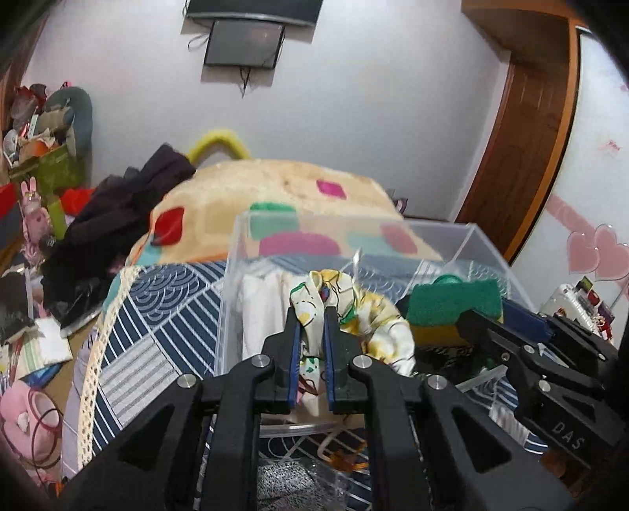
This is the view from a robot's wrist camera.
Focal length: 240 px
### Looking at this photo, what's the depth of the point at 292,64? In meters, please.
1.067

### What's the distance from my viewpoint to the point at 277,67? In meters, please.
1.059

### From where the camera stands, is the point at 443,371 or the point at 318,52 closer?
point at 443,371

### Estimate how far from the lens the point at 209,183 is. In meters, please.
0.527

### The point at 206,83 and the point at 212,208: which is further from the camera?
point at 206,83

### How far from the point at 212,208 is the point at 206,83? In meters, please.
1.083

